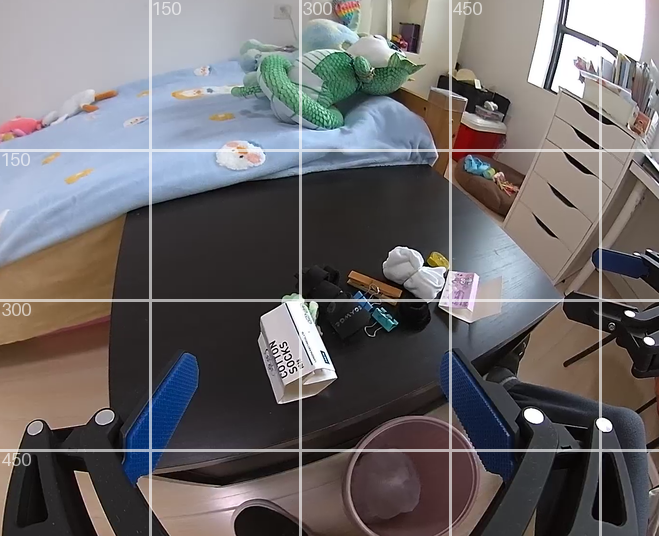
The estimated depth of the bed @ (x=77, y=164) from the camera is 43.5 cm.
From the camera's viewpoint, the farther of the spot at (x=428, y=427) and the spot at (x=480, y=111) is the spot at (x=480, y=111).
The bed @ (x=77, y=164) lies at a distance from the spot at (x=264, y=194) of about 46.2 cm.
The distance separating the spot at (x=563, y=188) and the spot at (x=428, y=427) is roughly 96.3 cm.
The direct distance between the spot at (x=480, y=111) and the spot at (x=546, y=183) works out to 73.6 cm.
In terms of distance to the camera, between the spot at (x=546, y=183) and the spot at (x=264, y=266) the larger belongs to the spot at (x=546, y=183).
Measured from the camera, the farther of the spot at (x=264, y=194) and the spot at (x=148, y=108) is the spot at (x=148, y=108).
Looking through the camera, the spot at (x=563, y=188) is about 78.5 cm away.
